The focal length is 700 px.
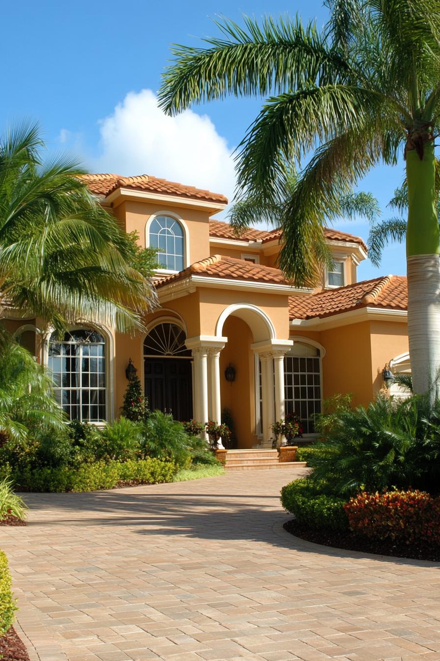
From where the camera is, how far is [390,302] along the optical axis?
68.5ft

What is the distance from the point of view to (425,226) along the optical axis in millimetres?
10235

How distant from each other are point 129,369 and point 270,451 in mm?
4550

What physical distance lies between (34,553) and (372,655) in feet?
15.9

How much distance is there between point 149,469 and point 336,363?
29.4 feet

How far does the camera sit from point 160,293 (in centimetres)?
1964

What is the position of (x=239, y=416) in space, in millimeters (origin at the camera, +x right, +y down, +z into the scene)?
(617, 2668, 21794)

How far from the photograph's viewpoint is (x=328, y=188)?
11619mm

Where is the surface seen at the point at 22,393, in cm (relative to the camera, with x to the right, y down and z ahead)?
(-374, 120, 1321)

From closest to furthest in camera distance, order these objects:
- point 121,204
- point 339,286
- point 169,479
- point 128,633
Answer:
point 128,633 < point 169,479 < point 121,204 < point 339,286

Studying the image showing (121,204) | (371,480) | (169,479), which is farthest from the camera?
(121,204)

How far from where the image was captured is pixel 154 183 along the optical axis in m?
22.0

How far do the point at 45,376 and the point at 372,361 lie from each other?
34.1 feet

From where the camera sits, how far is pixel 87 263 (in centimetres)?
1324

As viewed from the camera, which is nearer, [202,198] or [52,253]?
[52,253]

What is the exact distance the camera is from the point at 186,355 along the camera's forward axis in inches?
854

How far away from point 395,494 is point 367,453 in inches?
26.0

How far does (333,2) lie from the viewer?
11.8m

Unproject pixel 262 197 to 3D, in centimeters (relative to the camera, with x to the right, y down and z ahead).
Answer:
(67, -207, 1081)

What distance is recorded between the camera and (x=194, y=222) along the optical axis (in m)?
22.3

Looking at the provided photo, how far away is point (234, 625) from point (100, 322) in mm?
13421

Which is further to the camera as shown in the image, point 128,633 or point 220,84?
point 220,84

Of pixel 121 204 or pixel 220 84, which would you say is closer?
pixel 220 84
